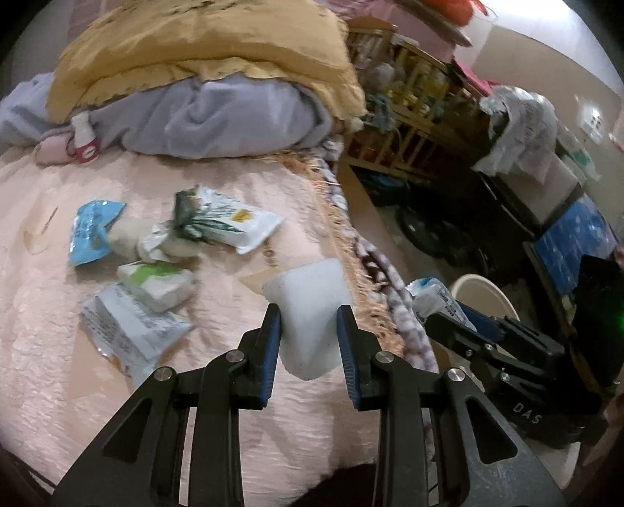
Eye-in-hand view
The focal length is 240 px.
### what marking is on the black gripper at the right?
It has light lettering that looks like "DAS".

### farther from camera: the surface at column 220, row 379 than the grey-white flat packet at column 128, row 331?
No.

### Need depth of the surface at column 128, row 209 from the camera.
0.266 m.

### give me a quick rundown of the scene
A black two-jaw gripper is over a bed with a pale pink cover, with a white block between its jaws. Several small packets lie to the left, and folded yellow and bluish-grey bedding is piled at the back. The right side is cluttered, with a wooden slatted frame, plastic bags and a second black gripper.

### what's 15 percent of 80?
15 percent of 80 is 12.

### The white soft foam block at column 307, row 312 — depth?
0.109 m.

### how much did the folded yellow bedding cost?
Can't tell from a photo.

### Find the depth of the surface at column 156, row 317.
0.170 m.

